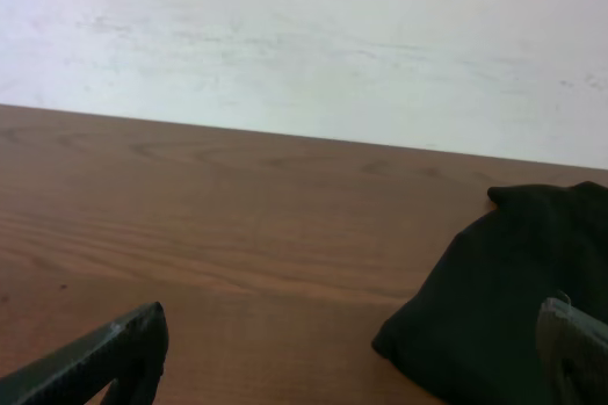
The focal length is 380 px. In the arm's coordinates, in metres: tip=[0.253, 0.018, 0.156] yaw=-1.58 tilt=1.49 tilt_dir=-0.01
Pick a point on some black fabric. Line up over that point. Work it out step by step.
Black fabric: pixel (585, 241)
Where the gripper would land: below the picture
Gap right in the picture ≈ 0.267 m
Gap up in the picture ≈ 0.269 m
Picture right, in the arm's axes = (cos(yaw), sin(yaw)) = (cos(-1.58), sin(-1.58)) = (-0.009, -1.000)
Picture up, in the arm's axes = (-sin(yaw), cos(yaw)) = (1.000, -0.009)
Move = gap right × picture right + gap up × picture up = 0.267 × (-0.009, -1.000) + 0.269 × (1.000, -0.009) = (0.267, -0.269) m
Target = tip + move = (0.253, 0.018) + (0.267, -0.269) = (0.520, -0.251) m
Distance to move = √(0.267² + (-0.269)²) = 0.379 m
Lined up already (within 0.02 m)? 0.379 ≥ 0.02, so no
